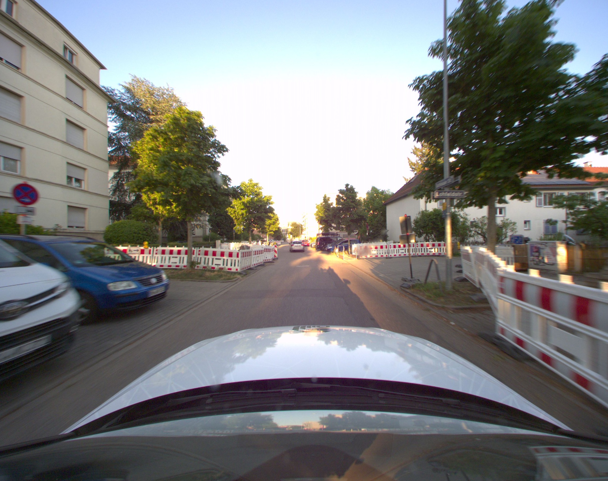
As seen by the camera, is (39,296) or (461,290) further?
(461,290)

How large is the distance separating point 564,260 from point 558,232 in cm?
1505

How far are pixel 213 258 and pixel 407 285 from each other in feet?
29.2

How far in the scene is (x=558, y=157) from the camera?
596cm

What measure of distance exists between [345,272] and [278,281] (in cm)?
361

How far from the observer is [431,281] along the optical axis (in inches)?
279

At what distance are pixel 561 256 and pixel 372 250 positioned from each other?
12772 millimetres

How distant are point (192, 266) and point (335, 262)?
360 inches

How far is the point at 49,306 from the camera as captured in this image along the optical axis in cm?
261

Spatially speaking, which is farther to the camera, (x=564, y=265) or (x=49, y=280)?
(x=564, y=265)

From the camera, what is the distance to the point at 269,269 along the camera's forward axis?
12.3 metres

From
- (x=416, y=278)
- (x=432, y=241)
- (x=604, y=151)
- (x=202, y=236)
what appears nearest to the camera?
(x=604, y=151)

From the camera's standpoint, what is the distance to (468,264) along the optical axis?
965cm

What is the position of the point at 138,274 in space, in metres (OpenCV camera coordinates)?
(-3.60, 0.74, 4.83)

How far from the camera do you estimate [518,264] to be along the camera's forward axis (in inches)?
383

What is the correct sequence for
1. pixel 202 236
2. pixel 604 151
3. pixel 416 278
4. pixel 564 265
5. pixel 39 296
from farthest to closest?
pixel 202 236
pixel 564 265
pixel 416 278
pixel 604 151
pixel 39 296

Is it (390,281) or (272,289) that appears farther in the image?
(390,281)

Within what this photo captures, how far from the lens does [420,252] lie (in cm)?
1885

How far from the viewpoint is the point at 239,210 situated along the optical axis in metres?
21.3

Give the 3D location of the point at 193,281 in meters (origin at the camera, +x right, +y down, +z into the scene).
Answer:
(-4.29, 1.56, 8.49)

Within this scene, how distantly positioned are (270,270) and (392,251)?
503 inches

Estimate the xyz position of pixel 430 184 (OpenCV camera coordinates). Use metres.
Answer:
(4.44, -1.96, 8.29)

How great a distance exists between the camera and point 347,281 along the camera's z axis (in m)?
8.34
